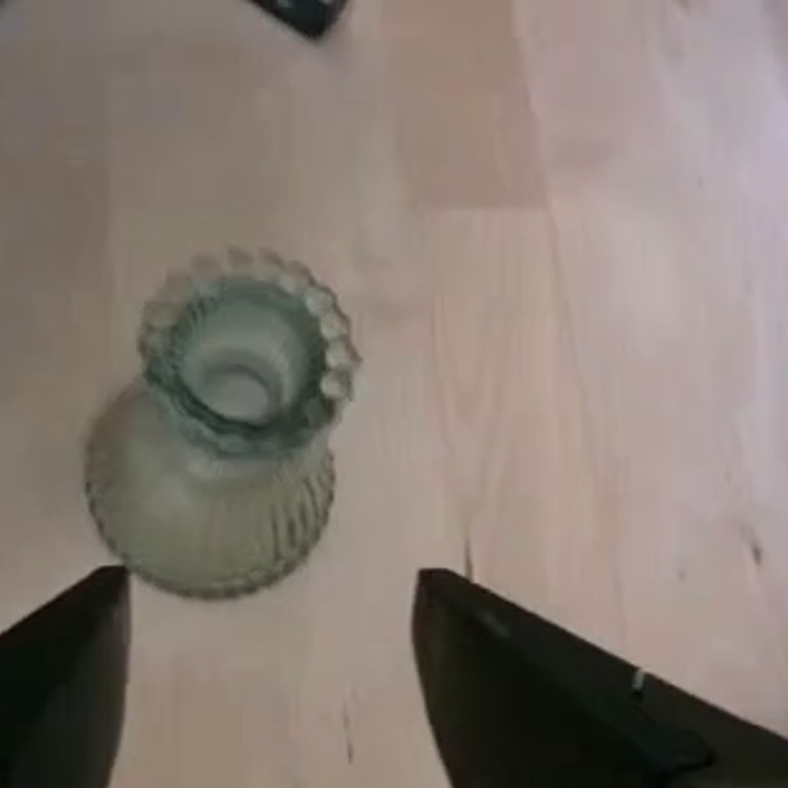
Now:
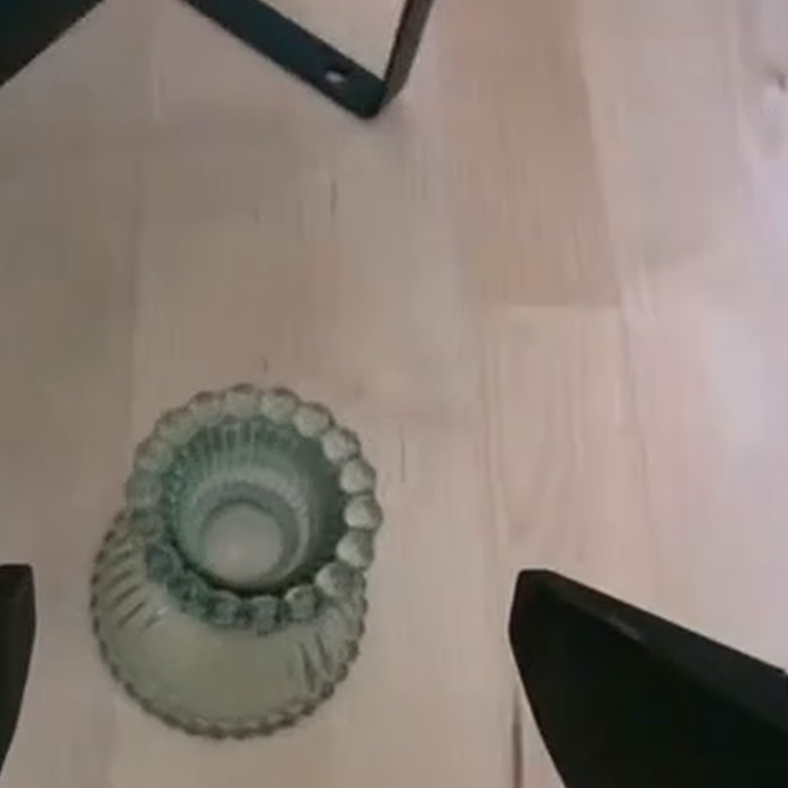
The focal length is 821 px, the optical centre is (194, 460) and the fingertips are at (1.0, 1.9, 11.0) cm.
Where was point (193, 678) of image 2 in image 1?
[186, 540]
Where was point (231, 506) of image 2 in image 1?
[220, 374]
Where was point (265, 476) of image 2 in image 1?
[252, 340]
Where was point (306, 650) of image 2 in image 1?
[287, 510]
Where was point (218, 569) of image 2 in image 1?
[221, 411]
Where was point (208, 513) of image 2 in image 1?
[209, 365]
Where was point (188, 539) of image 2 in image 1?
[193, 386]
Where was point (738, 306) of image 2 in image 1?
[649, 205]
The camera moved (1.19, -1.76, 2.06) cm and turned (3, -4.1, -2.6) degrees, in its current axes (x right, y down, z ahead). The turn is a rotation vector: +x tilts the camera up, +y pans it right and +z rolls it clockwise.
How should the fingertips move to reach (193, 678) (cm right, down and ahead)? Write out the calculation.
In image 1: (186, 540)
Lens distortion: small
With the camera's turn undone = (186, 540) rotated by (-3, 4.1, 2.6) degrees = (240, 585)
Disparity in y = 585 − 678 = -93 px
Pixels from centre = 585 − 460 = 125 px
Depth = (focal length × move down − pixels from centre × move ahead) / disparity = (821 × (-1.76) − 125 × 2.06) / (-93) = (-1444.96 − 257.5) / (-93) = -1702.46 / (-93) = 18.3 cm
Right of the camera = (x − centre x) × depth / focal length = (193 − 194) × 18.3 / 821 = 0.0 cm
Down from the camera = (y − centre y) × depth / focal length = (678 − 460) × 18.3 / 821 = 4.9 cm
Offset = (right, down, depth) − fingertips = (0.0, 4.9, 18.3) − (1.0, 1.9, 11.0) = (-1.0, 3.0, 7.3) cm
Would the fingertips close on that exact spot? no
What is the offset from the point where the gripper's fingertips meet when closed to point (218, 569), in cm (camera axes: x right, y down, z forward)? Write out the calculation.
In image 1: (221, 411)
Lens distortion: small
With the camera's turn undone = (221, 411) rotated by (-3, 4.1, 2.6) degrees = (281, 457)
Disparity in y = 457 − 569 = -112 px
Pixels from centre = 457 − 460 = -3 px
Depth = (focal length × move down − pixels from centre × move ahead) / disparity = (821 × (-1.76) − (-3) × 2.06) / (-112) = (-1444.96 − (-6.18)) / (-112) = -1438.78 / (-112) = 12.8 cm
Right of the camera = (x − centre x) × depth / focal length = (218 − 194) × 12.8 / 821 = 0.4 cm
Down from the camera = (y − centre y) × depth / focal length = (569 − 460) × 12.8 / 821 = 1.7 cm
Offset = (right, down, depth) − fingertips = (0.4, 1.7, 12.8) − (1.0, 1.9, 11.0) = (-0.6, -0.2, 1.8) cm
Would the fingertips close on that exact spot? no
